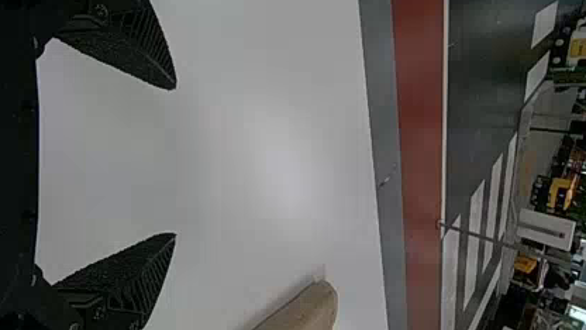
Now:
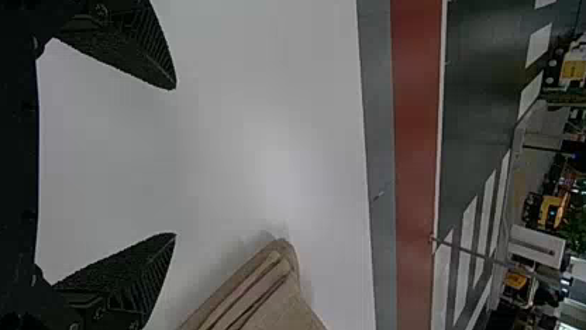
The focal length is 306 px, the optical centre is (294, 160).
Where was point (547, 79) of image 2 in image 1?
[554, 59]
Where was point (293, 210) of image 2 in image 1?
[298, 186]
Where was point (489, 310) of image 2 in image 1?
[499, 295]
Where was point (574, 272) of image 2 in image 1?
[584, 255]
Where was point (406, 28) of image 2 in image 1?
[407, 10]
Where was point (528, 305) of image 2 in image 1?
[539, 288]
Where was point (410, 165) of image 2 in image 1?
[416, 150]
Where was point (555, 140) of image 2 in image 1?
[563, 121]
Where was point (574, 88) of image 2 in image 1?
[582, 67]
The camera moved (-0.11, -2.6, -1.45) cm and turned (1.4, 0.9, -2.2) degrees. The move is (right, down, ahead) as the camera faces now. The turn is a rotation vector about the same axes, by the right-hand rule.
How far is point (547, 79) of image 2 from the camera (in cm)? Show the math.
Same point in image 1: (554, 59)
Lens distortion: small
Without the rotation = (554, 59) rotated by (-1.4, -0.9, 2.2) degrees = (547, 78)
Parallax in y = 78 - 79 = -1 px, too small to triangulate
Estimated depth: about 692.3 cm
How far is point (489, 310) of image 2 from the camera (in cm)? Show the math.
Same point in image 1: (499, 295)
Lens distortion: small
Without the rotation = (499, 295) rotated by (-1.4, -0.9, 2.2) degrees = (489, 310)
Parallax in x = 489 - 489 = 0 px, too small to triangulate
Estimated depth: about 748.7 cm
